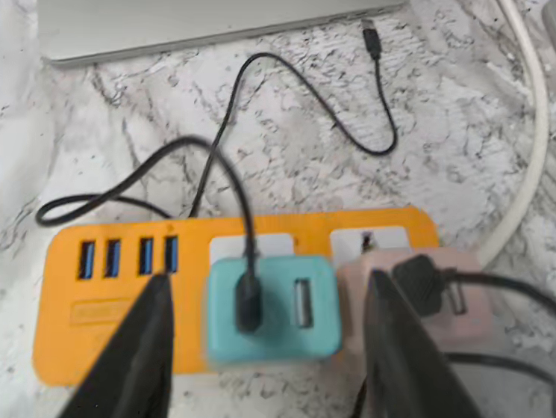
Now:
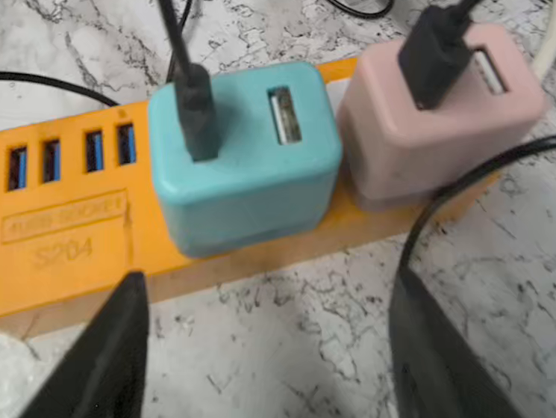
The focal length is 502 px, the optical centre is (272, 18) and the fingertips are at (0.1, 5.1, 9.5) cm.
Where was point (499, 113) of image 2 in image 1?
[456, 331]
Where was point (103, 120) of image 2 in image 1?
[155, 231]
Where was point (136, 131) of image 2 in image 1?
[179, 244]
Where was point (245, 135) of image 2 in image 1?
[276, 317]
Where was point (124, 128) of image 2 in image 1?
[170, 240]
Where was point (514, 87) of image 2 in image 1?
[471, 310]
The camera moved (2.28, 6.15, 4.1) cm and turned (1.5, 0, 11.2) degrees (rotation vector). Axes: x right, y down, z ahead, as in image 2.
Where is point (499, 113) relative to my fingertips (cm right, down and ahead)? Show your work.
Same point in image 1: (456, 331)
Lens distortion: small, but non-square pixels can throw off triangulation
Estimated depth ≈ 11.2 cm
Right of the camera = (x - centre x) · depth / focal length = (499 - 272) · 11.2 / 502 = 5.1 cm
Down from the camera = (y - centre y) · depth / focal length = (113 - 18) · 11.2 / 502 = 2.1 cm
Offset = (right, down, depth) - fingertips = (5.1, 2.1, 11.2) - (0.1, 5.1, 9.5) = (5.0, -3.0, 1.7) cm
Between the fingers? no
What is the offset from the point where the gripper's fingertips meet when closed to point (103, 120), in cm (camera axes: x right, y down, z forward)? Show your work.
Same point in image 1: (155, 231)
Lens distortion: small, but non-square pixels can throw off triangulation
Estimated depth ≈ 15.6 cm
Right of the camera ≈ -5.3 cm
Down from the camera ≈ 2.9 cm
Offset = (right, down, depth) - fingertips = (-5.3, 2.9, 15.6) - (0.1, 5.1, 9.5) = (-5.4, -2.2, 6.1) cm
Between the fingers? no
